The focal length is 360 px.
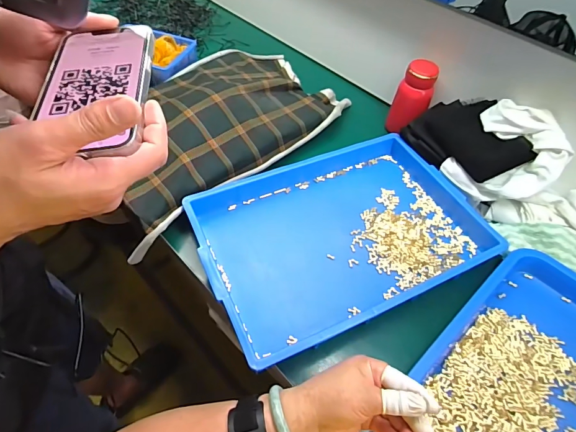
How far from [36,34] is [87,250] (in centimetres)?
134.8

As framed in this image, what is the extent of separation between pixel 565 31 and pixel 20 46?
1105mm

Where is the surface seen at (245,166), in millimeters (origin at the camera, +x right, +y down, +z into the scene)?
(-76, -89, 646)

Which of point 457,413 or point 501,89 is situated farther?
point 501,89

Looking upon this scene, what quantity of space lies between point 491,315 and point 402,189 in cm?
25.5

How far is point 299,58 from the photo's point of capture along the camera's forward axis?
0.955m

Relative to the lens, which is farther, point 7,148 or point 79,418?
point 79,418

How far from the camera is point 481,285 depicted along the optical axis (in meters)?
0.520

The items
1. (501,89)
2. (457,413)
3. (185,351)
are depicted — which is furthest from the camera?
(185,351)

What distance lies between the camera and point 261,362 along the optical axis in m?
0.423

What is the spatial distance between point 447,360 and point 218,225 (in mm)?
384

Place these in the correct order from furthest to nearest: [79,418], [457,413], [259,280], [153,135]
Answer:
[79,418], [259,280], [457,413], [153,135]

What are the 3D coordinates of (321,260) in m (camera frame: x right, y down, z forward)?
(0.052, 0.068, 0.561)

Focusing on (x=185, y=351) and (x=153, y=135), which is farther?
(x=185, y=351)

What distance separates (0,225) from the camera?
0.203 m

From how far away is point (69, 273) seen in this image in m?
1.472

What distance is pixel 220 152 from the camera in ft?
2.054

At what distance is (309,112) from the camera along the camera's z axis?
73.1cm

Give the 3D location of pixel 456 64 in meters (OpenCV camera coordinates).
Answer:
(0.349, -0.313, 0.754)

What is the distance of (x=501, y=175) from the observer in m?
0.610

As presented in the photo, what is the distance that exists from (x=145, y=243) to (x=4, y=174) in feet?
1.225

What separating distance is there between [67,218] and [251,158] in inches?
17.51

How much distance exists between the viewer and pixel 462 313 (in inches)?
19.56
